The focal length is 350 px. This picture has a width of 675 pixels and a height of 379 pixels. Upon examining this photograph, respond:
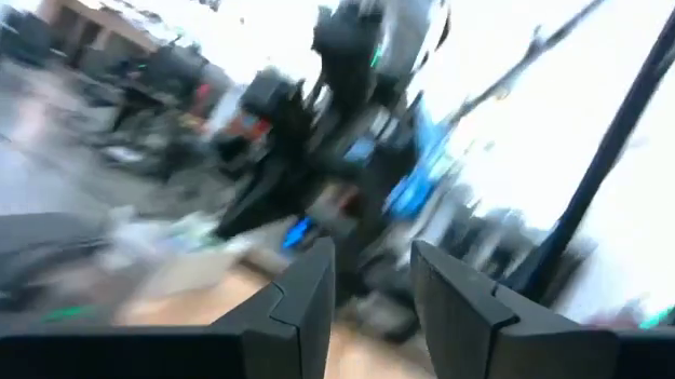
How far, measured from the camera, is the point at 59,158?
3444mm

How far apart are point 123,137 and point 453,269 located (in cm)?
415.7

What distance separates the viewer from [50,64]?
149.47 inches

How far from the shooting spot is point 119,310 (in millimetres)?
432

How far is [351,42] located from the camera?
0.291m

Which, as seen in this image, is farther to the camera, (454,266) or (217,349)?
(454,266)

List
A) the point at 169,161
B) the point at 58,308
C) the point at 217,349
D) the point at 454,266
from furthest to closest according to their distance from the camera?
the point at 169,161 > the point at 58,308 > the point at 454,266 > the point at 217,349

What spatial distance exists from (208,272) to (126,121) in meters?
3.617

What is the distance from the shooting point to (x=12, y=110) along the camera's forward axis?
3761 millimetres

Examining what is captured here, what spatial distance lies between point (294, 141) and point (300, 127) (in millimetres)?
13

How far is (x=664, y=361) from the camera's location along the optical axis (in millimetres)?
35

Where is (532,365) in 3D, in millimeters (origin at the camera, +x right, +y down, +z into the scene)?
(28, 25, 48)

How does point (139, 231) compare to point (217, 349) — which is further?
point (139, 231)

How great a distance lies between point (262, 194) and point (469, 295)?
24.3 cm

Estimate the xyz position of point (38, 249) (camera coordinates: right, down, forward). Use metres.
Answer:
(-0.357, 0.072, 0.416)

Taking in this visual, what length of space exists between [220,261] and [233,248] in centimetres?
3.6

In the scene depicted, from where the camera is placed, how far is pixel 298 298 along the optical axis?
68mm

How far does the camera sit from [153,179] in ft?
11.377

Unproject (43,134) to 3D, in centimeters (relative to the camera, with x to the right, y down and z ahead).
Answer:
(-303.9, -56.9, 363.1)

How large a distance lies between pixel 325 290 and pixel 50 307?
1.463 feet

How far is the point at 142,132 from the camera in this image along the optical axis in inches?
138.33

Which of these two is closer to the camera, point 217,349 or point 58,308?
point 217,349

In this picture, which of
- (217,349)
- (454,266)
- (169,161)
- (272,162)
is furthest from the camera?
(169,161)
